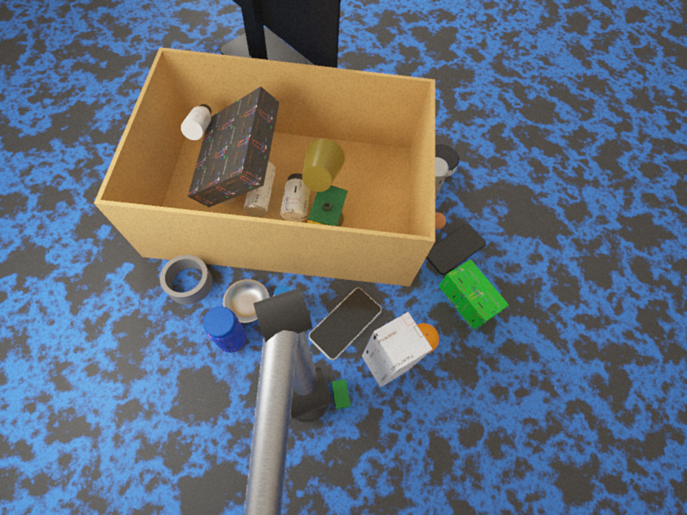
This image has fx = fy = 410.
Query: Please tell me the depth of the box near (235, 149) as seen from the camera. In centimetres, please.
Result: Approximately 80.7 cm
Query: Estimate how far the box near (235, 149) lies from the sponge near (333, 199) in the physical scene. In centimetres, please.
Result: Approximately 23.1 cm
Query: How far back from the lens is the jar near (294, 199)? In centimetres, please.
Result: Approximately 92.7 cm
Query: Camera-to-cup near (322, 164) range? In centimetres, please.
Result: Approximately 84.3 cm
Query: What distance is the sponge near (333, 199) from the camera at? In centimetres, please.
Result: Approximately 90.8 cm
Query: depth from camera for the spot at pixel (658, 488)
In centimetres, please.
Result: Approximately 77.6 cm
Query: Does the spot at pixel (310, 421) lie beyond 60 cm of the camera? Answer yes or no.
Result: Yes
Query: Report the depth value at the spot at pixel (406, 191). In centimetres, please.
Result: Approximately 102.7 cm
